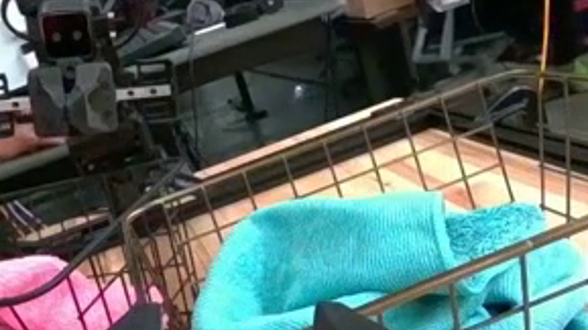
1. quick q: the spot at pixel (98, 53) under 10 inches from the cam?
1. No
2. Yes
1
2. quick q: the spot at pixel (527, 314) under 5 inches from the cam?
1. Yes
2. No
2
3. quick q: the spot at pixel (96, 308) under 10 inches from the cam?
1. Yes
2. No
2
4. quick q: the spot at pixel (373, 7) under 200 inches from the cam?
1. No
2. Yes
2
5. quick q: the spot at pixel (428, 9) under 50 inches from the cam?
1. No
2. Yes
1
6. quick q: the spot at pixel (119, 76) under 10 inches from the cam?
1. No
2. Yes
1
